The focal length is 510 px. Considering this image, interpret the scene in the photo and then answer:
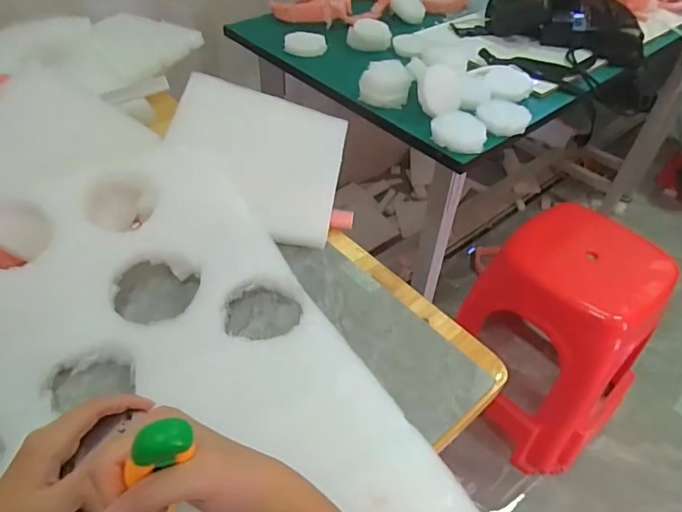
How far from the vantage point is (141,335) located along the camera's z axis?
1.533ft

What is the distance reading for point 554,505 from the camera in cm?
108.5

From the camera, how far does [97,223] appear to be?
544mm

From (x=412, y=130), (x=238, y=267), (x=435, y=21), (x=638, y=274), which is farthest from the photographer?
(x=435, y=21)

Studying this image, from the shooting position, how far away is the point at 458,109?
0.779 m

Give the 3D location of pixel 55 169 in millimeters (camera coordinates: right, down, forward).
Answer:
(-343, -104, 610)

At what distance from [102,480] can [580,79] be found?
3.021 ft

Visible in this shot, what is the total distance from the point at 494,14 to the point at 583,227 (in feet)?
1.524

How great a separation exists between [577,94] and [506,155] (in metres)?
1.115

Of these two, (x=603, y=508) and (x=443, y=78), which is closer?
(x=443, y=78)

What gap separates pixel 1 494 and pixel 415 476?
0.284 metres

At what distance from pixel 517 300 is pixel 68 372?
0.787 metres

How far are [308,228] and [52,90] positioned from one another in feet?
1.200

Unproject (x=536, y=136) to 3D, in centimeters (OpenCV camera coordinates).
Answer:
(76.2, -46.6, 198.1)

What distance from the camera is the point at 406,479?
1.281ft

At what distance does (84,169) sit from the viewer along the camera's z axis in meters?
0.624

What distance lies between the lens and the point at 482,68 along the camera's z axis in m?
0.867

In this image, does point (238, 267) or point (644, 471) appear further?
point (644, 471)

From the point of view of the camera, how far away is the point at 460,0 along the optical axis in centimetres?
112.2

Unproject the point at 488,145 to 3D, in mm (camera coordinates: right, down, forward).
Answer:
(216, -163, 746)

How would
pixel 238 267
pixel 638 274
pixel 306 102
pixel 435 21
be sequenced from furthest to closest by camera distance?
pixel 306 102, pixel 435 21, pixel 638 274, pixel 238 267

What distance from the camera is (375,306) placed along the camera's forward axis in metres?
0.538

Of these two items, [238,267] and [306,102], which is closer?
[238,267]
